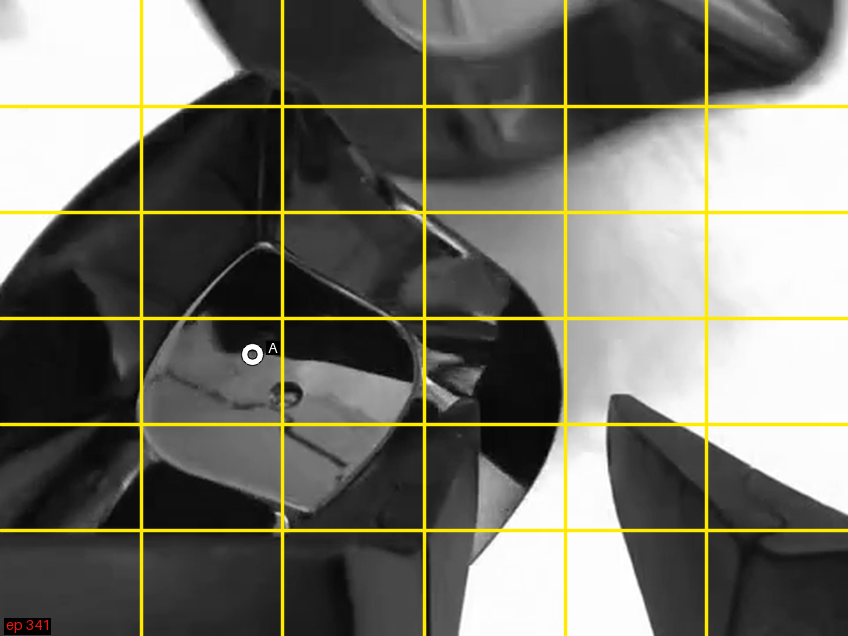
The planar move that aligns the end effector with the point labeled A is 2.1 inches to the left and 0.5 inches up.
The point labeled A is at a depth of 4.3 inches.
